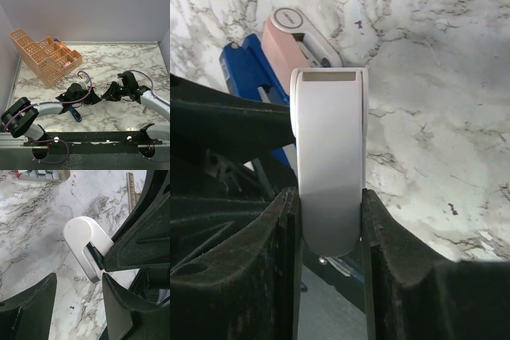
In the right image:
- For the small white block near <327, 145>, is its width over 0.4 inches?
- yes
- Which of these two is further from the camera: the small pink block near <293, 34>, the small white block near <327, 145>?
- The small pink block is farther.
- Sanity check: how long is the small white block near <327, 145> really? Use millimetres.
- About 70 millimetres, I think.
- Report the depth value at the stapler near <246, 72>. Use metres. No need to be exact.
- It's 0.33 metres away.
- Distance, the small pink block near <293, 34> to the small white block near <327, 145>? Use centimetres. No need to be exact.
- They're about 16 centimetres apart.
